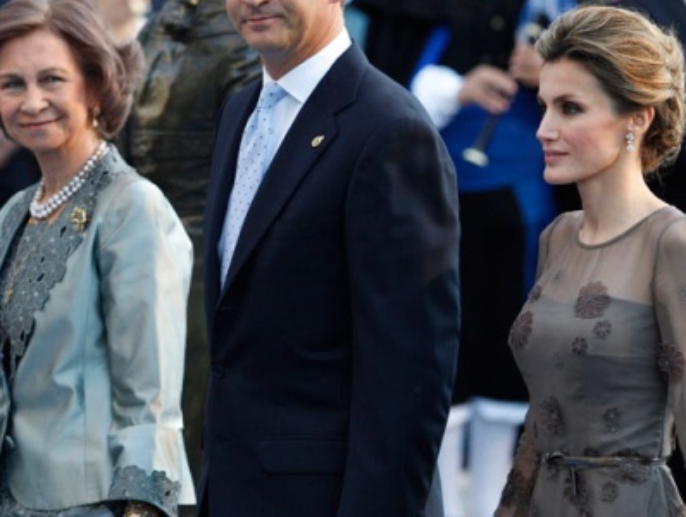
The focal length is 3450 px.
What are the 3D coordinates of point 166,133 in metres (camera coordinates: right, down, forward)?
(-0.44, -0.31, 8.53)

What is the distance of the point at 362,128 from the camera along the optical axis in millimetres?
5699

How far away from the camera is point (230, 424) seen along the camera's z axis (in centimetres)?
584

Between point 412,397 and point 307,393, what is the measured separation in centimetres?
21

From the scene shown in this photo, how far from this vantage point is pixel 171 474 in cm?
608

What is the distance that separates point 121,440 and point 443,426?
70 cm

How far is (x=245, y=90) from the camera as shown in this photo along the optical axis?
249 inches

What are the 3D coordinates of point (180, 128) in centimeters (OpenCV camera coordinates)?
(-40, -32, 850)

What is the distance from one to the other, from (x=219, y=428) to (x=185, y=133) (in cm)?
269

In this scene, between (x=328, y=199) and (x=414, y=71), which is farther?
(x=414, y=71)

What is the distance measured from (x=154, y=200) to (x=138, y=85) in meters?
2.22

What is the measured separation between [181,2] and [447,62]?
11.5ft

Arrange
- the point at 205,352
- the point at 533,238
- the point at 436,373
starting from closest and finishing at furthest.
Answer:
the point at 436,373
the point at 205,352
the point at 533,238

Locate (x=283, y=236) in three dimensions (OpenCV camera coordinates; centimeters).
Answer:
(-10, -4, 572)

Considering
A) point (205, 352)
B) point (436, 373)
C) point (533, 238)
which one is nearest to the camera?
point (436, 373)

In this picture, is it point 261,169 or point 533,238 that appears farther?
point 533,238

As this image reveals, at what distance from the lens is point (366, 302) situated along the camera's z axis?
18.3 feet

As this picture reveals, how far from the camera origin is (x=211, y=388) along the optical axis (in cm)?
596

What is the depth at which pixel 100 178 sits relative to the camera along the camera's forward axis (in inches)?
254

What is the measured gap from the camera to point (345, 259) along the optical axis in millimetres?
5706

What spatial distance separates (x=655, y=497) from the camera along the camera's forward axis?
578 centimetres

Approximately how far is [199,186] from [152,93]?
27 centimetres

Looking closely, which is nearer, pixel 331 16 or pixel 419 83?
pixel 331 16
